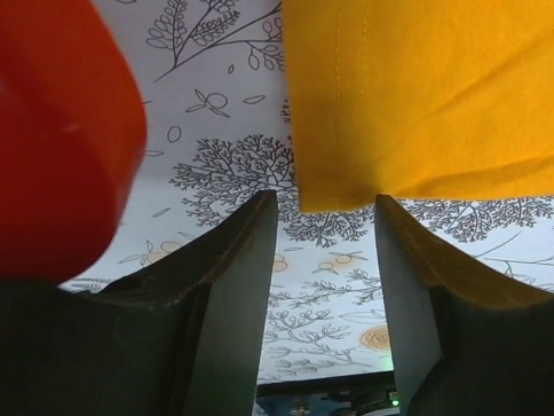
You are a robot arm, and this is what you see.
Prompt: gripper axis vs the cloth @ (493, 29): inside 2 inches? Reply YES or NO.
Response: NO.

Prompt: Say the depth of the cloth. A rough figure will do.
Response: Around 4 inches.

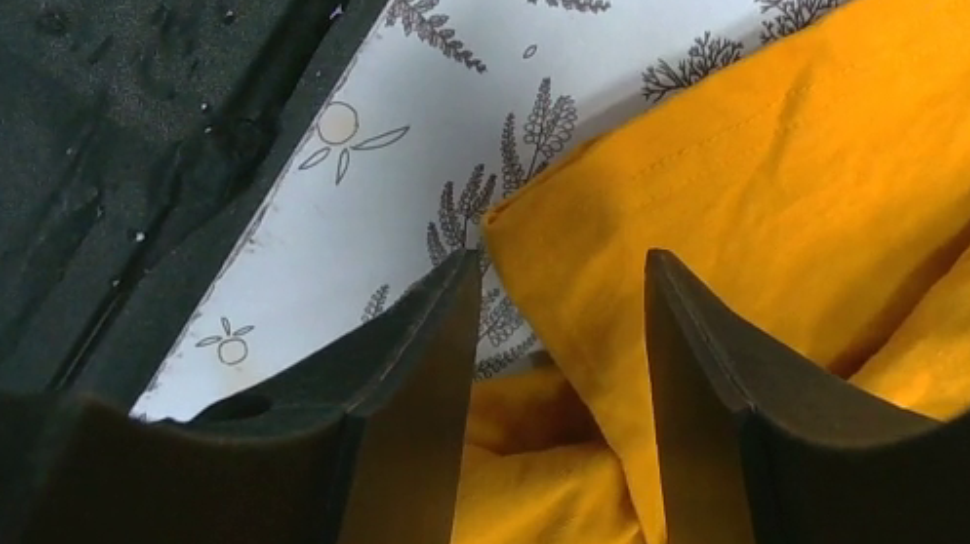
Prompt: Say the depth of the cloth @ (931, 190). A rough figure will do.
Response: Around 7 inches.

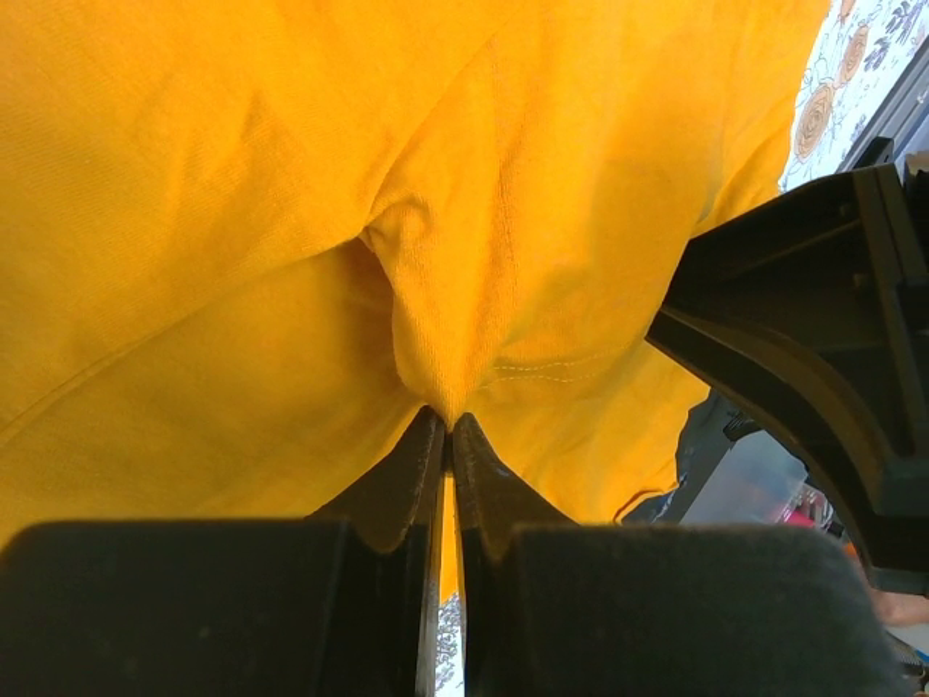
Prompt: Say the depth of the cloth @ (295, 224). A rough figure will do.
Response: Around 4 inches.

